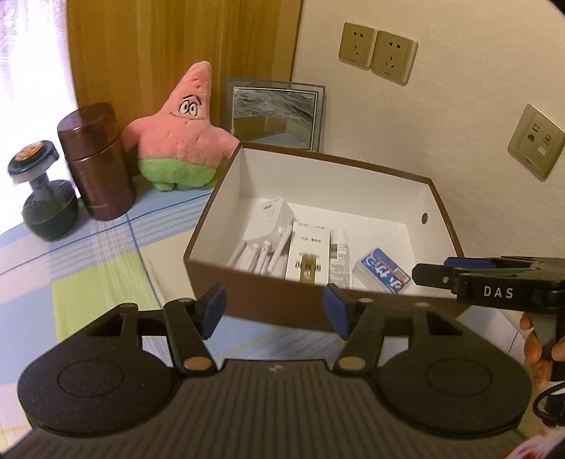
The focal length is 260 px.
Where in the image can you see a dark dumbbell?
(42, 198)

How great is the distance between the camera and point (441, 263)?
33.5cm

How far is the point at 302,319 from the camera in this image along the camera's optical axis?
29.8 centimetres

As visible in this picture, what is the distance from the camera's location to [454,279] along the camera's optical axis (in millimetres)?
163

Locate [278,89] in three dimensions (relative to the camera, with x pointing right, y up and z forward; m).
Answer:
(0.006, 0.289, 0.507)

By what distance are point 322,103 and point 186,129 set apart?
0.984ft

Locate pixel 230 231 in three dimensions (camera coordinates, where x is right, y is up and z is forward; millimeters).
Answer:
(-73, -9, 418)

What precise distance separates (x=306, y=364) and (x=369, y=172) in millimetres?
399

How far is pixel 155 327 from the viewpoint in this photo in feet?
0.28

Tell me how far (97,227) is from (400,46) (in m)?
0.63

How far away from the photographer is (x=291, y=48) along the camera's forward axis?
0.53 metres

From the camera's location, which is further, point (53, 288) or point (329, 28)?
point (329, 28)

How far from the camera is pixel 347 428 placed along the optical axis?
0.04m

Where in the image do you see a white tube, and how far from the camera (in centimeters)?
(340, 258), 38.7 centimeters

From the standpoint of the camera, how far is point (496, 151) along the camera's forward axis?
292 mm

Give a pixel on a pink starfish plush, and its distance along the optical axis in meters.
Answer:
(180,134), 0.402 meters

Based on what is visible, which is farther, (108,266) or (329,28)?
(329,28)

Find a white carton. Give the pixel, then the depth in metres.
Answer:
(307, 252), 0.366 metres

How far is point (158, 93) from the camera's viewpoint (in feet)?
1.40

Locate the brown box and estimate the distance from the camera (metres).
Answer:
(283,304), 0.275 metres

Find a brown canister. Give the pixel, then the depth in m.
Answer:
(95,162), 0.342 m

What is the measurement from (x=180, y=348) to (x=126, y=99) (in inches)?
19.24

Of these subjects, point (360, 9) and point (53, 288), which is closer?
point (53, 288)
